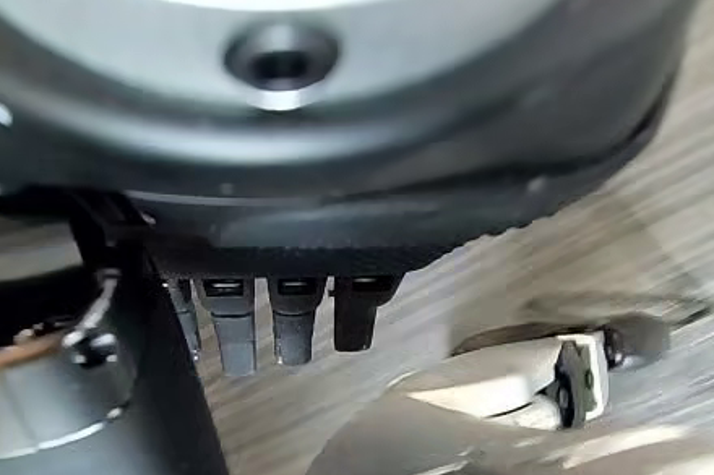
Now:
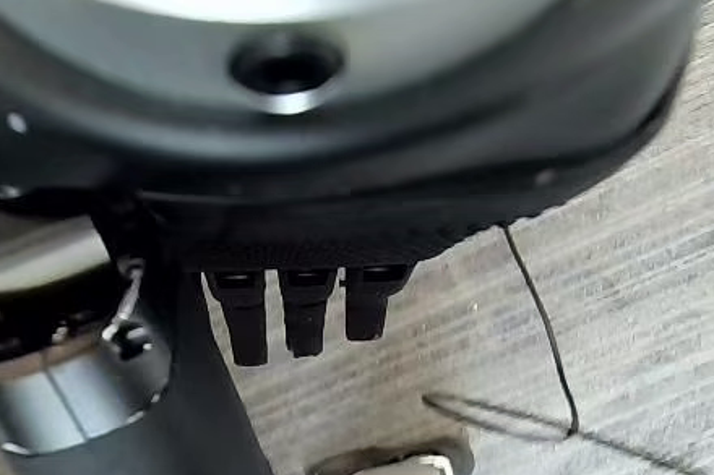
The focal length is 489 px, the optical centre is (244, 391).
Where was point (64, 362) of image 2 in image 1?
moved
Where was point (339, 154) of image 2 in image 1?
on the gripper
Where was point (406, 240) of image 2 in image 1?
on the gripper
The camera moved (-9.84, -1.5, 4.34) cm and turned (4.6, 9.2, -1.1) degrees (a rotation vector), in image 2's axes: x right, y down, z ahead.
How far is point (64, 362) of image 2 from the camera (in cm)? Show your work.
Same point in image 1: it moved, so can't triangulate
Estimated depth ~ 5.7 cm
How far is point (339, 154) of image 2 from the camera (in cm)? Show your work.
Same point in image 1: it moves with the camera, so can't triangulate
Estimated depth ~ 5.1 cm
